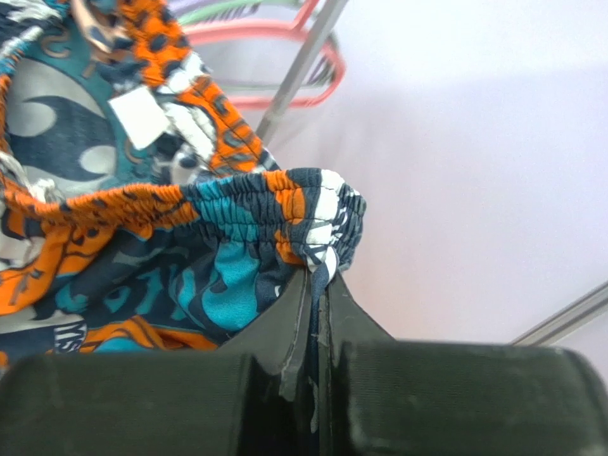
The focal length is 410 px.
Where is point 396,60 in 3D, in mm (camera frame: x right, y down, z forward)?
(162, -293, 707)

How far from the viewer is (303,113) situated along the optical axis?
811mm

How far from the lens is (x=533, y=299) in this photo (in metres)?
0.74

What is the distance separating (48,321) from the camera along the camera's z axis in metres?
0.20

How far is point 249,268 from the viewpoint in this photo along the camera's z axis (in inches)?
6.00

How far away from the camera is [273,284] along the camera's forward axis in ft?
0.48

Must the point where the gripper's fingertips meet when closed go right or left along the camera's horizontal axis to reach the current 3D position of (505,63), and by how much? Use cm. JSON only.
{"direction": "right", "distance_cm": 31.9}

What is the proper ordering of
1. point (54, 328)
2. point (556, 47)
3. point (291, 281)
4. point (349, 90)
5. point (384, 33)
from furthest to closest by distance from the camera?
point (349, 90), point (384, 33), point (556, 47), point (54, 328), point (291, 281)

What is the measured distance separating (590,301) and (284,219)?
29.38 inches

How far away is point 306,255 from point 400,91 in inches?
26.31

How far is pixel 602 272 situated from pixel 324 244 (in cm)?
74.5

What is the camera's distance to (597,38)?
577mm

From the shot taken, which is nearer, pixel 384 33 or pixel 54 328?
pixel 54 328

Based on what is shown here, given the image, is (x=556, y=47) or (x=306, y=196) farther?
(x=556, y=47)

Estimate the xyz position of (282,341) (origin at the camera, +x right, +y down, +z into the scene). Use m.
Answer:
(-0.004, 0.022, 0.080)

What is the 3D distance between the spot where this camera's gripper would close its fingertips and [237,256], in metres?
0.03

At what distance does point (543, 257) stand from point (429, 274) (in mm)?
203

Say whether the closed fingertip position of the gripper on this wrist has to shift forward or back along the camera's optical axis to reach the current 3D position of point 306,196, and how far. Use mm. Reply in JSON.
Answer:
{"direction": "back", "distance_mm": 20}

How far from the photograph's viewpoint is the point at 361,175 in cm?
80.0

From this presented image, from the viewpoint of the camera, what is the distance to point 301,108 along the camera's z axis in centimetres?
80.9

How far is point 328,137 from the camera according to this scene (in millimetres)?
804

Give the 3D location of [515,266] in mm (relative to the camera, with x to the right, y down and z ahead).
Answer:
(386, 70, 733)

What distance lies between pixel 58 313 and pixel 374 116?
0.66 m

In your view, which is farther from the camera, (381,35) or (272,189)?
(381,35)

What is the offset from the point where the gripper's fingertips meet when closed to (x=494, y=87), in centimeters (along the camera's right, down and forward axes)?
(30.9, -24.7, 50.7)

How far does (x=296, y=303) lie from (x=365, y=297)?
0.81 metres

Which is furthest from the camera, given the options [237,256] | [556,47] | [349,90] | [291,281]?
[349,90]
